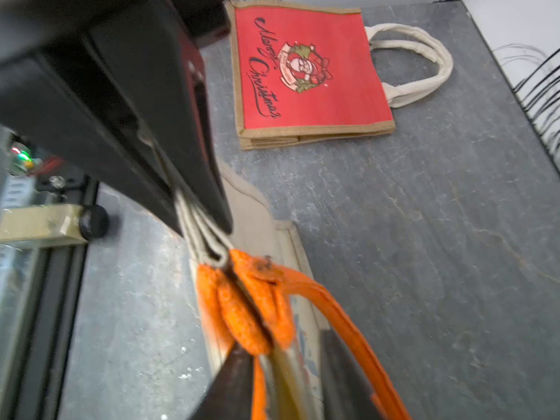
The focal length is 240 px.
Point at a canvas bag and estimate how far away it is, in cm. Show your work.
Position in the image: (309, 90)
Opposite edges: (233, 75), (451, 58)
Apparent size = √((451 - 233)² + (75 - 58)²) = 219 px
True size ≈ 37.8 cm
Distance from the camera = focal length · true size / apparent size = 240 · 37.8 / 219 = 41.4 cm
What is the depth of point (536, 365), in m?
0.289
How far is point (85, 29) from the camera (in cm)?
6.0
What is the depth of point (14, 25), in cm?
5.6
